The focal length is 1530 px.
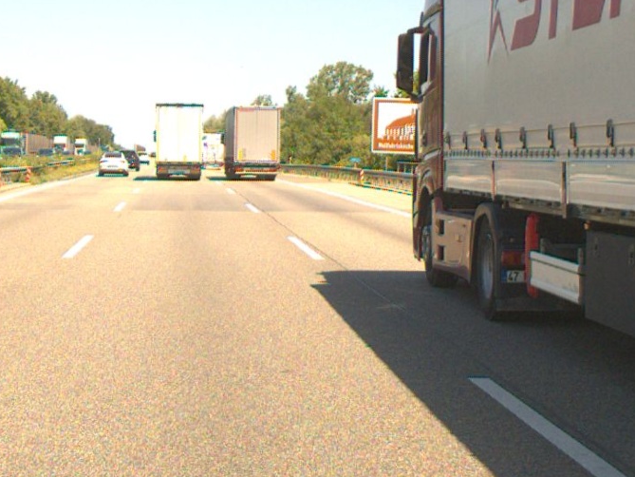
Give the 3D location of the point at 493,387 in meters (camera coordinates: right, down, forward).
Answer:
(1.16, 0.93, 10.29)

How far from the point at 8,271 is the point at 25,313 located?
4953mm

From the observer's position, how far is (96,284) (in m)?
17.9

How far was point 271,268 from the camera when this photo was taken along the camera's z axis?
2047 centimetres

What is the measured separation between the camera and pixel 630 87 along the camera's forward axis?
9.95m

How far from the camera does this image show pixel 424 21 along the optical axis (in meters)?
17.8

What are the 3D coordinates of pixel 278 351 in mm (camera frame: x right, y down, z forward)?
(-308, 830, 11929)

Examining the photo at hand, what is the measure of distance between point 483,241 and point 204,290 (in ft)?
11.8

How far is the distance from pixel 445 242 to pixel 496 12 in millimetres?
3714

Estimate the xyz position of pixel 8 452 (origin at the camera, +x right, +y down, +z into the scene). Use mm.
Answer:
(-1589, 1045, 7853)

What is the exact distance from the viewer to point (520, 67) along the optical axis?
13133mm

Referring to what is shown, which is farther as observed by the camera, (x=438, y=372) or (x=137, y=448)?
(x=438, y=372)

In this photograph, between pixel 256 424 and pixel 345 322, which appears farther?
pixel 345 322

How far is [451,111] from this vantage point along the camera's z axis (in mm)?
17010

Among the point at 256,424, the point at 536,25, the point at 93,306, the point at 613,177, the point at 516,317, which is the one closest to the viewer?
the point at 256,424

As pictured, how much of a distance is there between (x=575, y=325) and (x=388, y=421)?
503 cm

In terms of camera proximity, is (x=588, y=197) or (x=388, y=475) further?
(x=588, y=197)

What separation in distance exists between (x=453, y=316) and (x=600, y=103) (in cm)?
443

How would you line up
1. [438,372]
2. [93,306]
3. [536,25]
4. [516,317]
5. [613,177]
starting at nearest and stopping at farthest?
[613,177] → [438,372] → [536,25] → [516,317] → [93,306]

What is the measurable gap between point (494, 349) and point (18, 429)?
491 centimetres

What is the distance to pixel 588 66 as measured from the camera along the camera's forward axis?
11.0m

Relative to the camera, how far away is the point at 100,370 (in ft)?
35.8

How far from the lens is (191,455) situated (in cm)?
787
